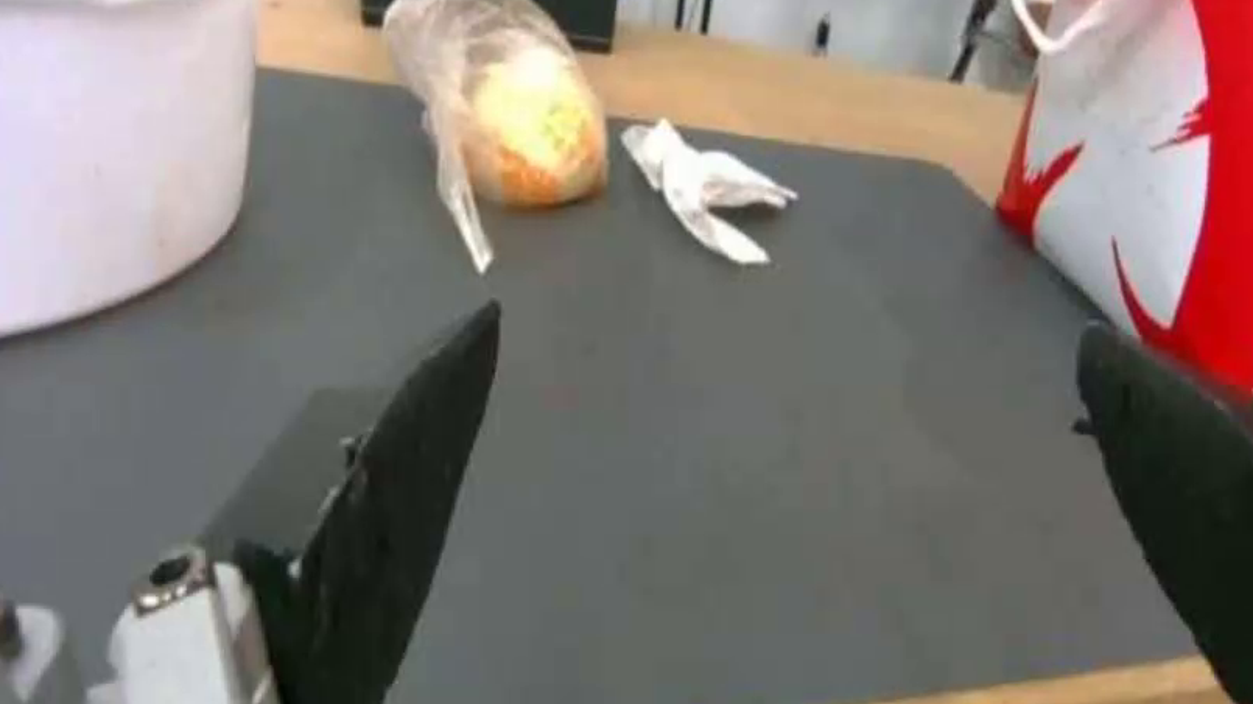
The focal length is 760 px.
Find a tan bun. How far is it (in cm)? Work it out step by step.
Position in the image: (534, 139)
Opposite edges: (468, 128), (603, 123)
Apparent size = sqrt((603 - 468)**2 + (128 - 123)**2) = 135 px
Physical size ~ 6.9 cm
Distance from the camera = focal length * physical size / apparent size = 760 * 6.9 / 135 = 38.8 cm
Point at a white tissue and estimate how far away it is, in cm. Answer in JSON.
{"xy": [699, 181], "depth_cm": 40.7}
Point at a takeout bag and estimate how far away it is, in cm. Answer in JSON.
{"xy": [1244, 162], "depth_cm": 32.8}
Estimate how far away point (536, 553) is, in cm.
22.3
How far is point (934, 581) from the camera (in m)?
0.26
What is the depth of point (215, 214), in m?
0.28
